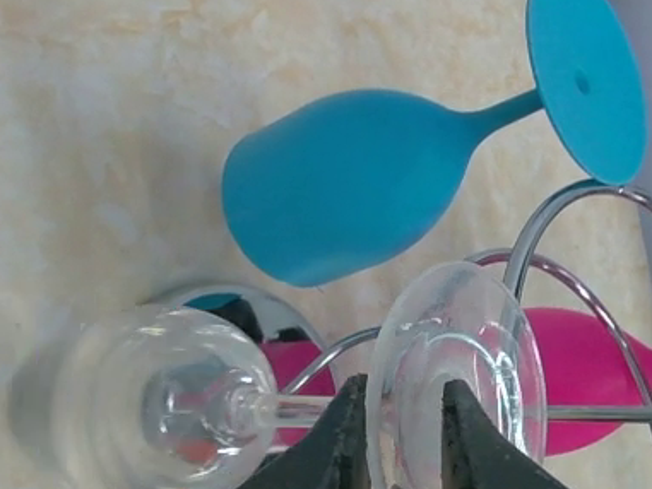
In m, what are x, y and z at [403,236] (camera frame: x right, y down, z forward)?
(0.033, -0.003, 0.280)

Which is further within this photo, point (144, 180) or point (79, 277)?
point (144, 180)

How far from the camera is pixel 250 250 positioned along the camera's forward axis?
0.312m

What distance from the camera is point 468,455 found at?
0.094 meters

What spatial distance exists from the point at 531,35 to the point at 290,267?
15.1 cm

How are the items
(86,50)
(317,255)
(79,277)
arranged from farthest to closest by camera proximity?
(86,50)
(79,277)
(317,255)

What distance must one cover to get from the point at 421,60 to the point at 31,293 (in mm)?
356

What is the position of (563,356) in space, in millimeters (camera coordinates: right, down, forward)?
(112, 53, 302)

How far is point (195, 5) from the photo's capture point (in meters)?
0.419

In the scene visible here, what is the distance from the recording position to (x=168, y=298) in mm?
367

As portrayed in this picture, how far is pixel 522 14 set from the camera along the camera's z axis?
0.679m

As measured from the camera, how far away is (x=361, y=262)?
0.978 feet

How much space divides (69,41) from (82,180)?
71 mm

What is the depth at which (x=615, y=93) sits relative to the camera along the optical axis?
22.9cm

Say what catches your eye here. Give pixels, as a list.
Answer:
- clear wine glass [148,402]

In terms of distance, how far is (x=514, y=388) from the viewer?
16.4 cm

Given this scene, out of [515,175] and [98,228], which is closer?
[98,228]

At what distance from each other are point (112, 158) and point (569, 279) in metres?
0.238
